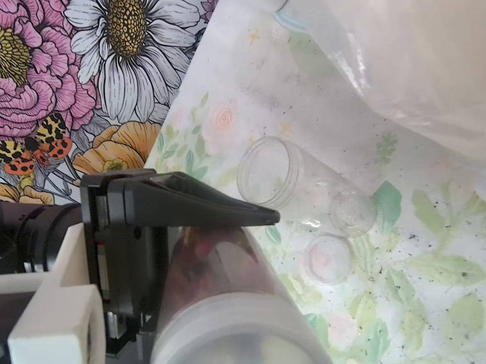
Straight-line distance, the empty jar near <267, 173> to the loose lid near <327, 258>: 185 millimetres.
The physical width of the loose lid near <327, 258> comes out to 60 millimetres.
